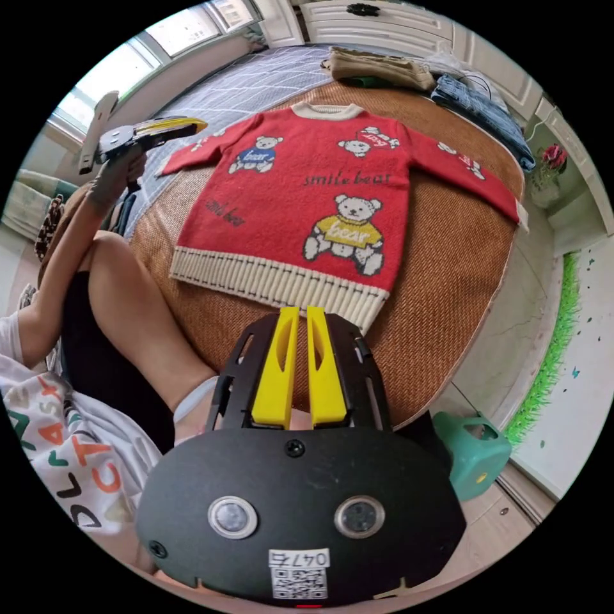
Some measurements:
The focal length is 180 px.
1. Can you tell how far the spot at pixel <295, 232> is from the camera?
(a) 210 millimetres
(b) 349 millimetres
a
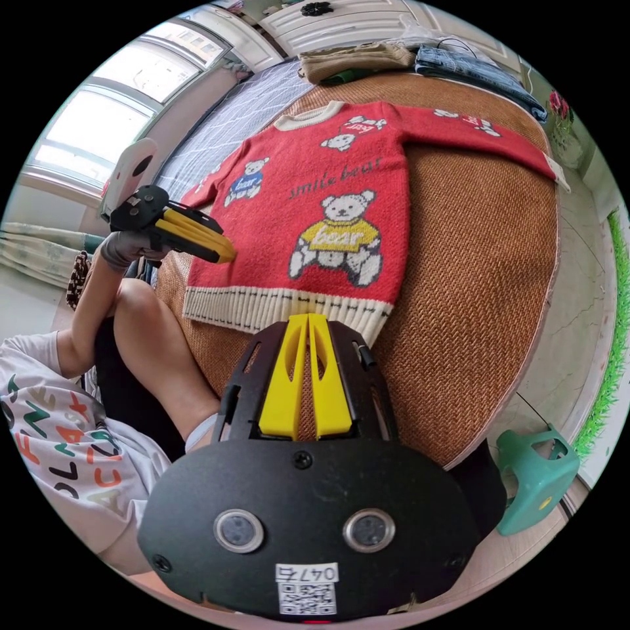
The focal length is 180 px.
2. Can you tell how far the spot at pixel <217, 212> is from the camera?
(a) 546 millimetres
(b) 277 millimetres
b
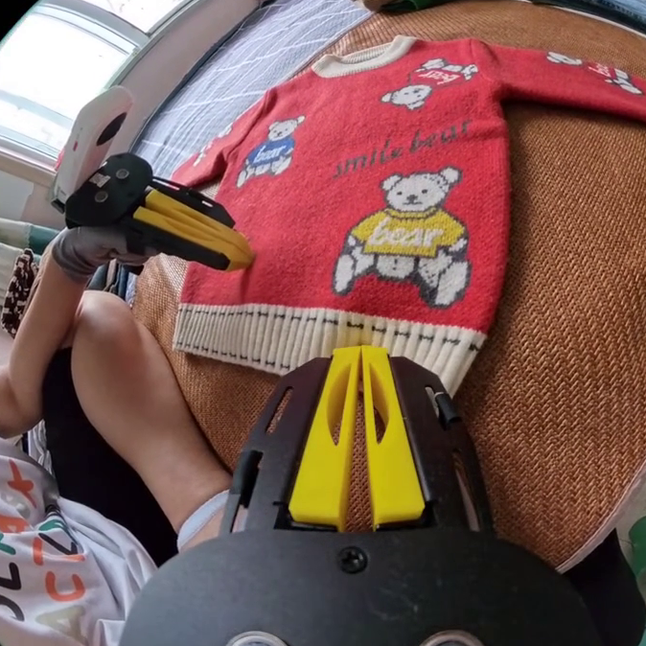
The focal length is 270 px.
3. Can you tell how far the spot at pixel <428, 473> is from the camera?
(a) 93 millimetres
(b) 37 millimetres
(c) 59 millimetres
c
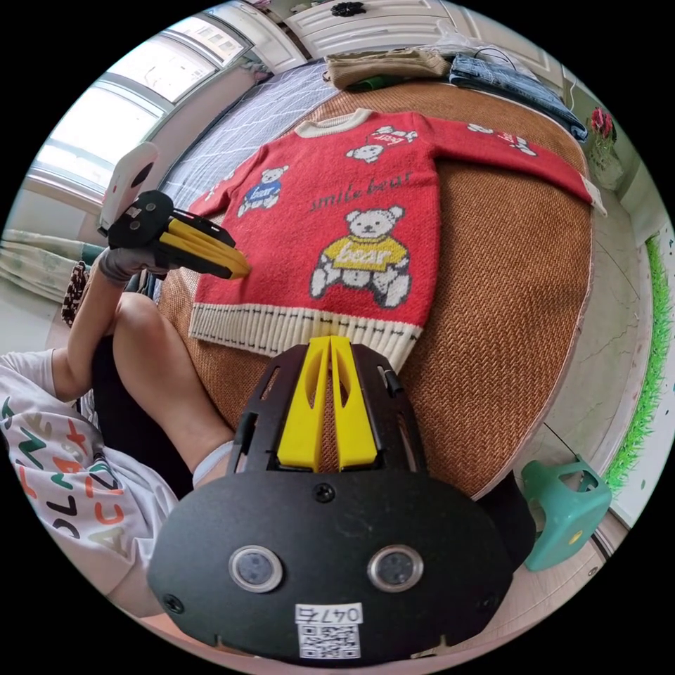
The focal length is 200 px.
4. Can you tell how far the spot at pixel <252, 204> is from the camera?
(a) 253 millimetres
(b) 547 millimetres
a
